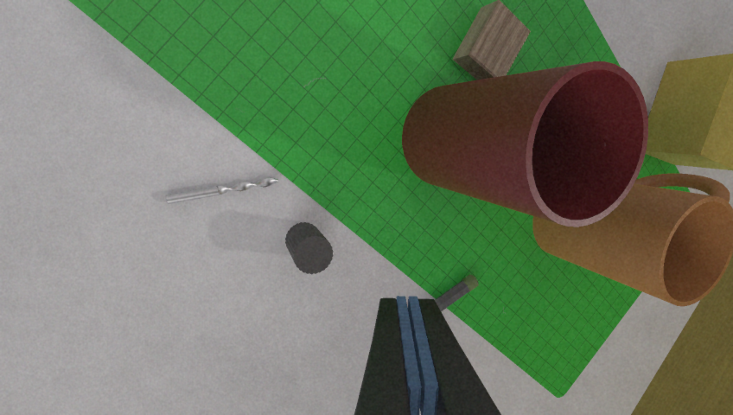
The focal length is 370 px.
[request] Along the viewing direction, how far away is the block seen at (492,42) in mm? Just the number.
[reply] 229
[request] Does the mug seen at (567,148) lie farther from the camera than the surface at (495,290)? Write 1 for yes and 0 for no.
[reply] 0
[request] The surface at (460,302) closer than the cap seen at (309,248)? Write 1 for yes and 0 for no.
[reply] 0
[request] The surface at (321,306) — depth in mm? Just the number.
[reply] 250
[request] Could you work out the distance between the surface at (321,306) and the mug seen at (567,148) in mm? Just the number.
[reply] 176
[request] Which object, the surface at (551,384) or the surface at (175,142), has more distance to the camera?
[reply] surface at (551,384)
